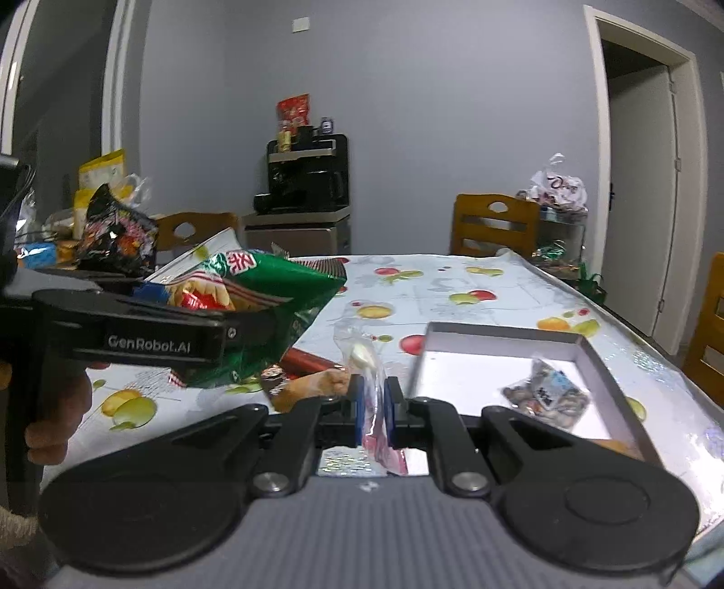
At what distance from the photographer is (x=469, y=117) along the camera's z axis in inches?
54.31

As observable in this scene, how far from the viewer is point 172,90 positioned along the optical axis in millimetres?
1095

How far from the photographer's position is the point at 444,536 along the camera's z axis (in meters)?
0.042

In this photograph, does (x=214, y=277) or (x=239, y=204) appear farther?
(x=239, y=204)

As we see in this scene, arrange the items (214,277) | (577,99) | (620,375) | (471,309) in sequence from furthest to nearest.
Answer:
(577,99) → (471,309) → (620,375) → (214,277)

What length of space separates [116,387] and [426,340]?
0.377 m

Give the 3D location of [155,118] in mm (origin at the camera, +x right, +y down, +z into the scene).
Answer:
(-892, -764, 1048)

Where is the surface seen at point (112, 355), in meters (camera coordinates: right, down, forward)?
(-0.093, 0.020, 0.096)

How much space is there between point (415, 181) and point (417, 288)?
3.485ft

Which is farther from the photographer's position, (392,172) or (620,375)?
(392,172)

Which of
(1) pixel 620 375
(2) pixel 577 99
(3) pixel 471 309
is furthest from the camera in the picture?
(2) pixel 577 99

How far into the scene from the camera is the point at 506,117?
1348 mm

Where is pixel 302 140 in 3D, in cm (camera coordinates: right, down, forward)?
(-30.2, -73.9, 140.3)

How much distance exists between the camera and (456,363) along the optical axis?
0.365m

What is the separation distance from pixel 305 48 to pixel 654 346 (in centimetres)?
292.7

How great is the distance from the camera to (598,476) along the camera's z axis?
0.048 metres

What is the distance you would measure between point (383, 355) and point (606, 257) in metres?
2.866

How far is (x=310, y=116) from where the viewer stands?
1481mm

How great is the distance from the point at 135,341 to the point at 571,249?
169.1 centimetres

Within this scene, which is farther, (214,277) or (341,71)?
(341,71)

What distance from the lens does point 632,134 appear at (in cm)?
175.8

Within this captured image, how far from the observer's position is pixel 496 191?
1.481 meters

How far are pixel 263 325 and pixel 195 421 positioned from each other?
184 mm
